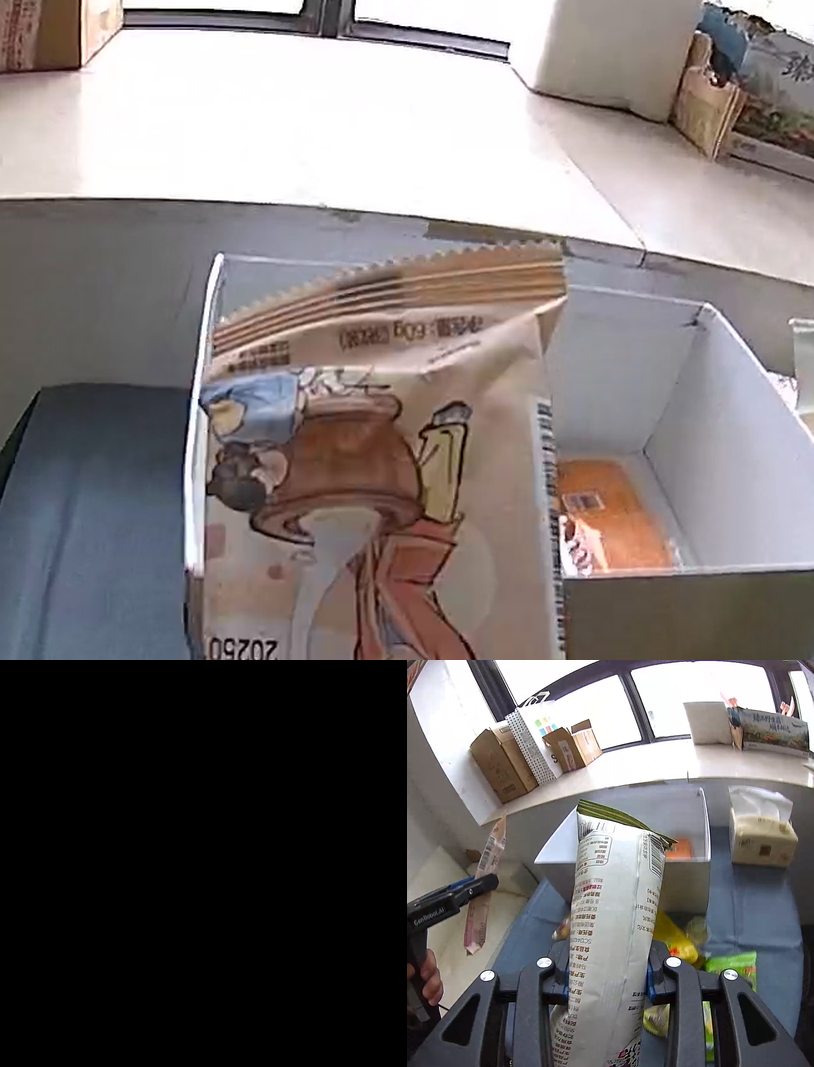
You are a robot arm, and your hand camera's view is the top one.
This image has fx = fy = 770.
For the log: distance between the surface at [746, 272] and the white box seen at [767, 424]?
Options: 27.5 inches | 12.6 inches | 5.8 inches | 2.7 inches
Answer:
5.8 inches
What depth does the camera see the white box seen at [767, 424] at?
Options: 14.7 inches | 8.0 inches
Answer:
14.7 inches
Is the orange packet seen at [612, 514] more distant from the camera than 35 inches?
Options: No | Yes
Answer:
No
Which of these is closer to the viewer: the surface at [412, 278] or the surface at [235, 152]?
Options: the surface at [235, 152] | the surface at [412, 278]
Answer:
the surface at [412, 278]
